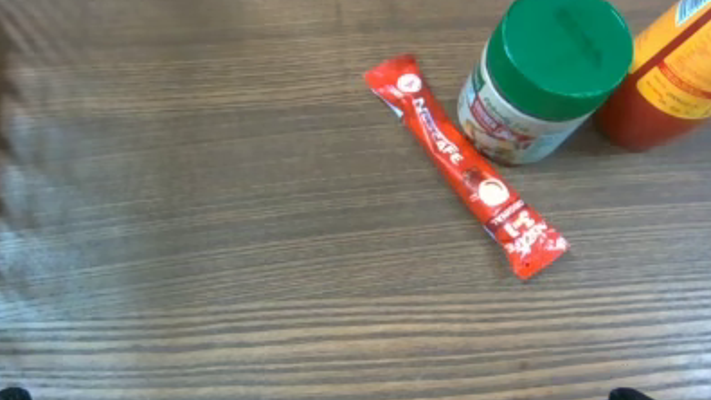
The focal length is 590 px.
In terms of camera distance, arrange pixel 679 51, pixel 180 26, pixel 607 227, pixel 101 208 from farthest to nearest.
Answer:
pixel 180 26
pixel 607 227
pixel 101 208
pixel 679 51

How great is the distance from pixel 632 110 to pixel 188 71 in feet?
0.872

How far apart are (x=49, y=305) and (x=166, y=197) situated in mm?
86

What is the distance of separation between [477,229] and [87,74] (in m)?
0.256

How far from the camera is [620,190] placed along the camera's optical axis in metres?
0.359

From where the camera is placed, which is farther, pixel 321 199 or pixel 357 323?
pixel 321 199

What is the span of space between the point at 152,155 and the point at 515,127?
0.207 metres

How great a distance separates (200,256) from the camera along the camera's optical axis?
324 millimetres

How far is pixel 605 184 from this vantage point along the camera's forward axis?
1.178ft

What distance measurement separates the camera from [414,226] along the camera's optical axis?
1.116ft

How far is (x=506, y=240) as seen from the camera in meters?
0.331

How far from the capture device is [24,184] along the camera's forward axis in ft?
1.080

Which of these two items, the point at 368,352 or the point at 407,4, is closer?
the point at 368,352

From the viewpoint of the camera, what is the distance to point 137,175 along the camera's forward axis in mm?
337

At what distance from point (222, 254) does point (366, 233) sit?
0.083 metres

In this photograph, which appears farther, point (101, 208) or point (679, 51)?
point (101, 208)

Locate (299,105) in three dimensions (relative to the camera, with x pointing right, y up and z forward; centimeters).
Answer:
(-3.5, 5.8, 36.1)

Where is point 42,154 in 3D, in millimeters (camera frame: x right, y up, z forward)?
(-186, 27, 336)

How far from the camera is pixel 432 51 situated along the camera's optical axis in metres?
0.381

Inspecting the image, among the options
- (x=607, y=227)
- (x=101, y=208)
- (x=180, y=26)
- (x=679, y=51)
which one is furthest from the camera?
(x=180, y=26)

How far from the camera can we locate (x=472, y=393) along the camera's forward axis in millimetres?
312

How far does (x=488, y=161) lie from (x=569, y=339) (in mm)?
111

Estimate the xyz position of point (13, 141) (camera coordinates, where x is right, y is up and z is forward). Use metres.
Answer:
(-0.204, 0.035, 0.338)
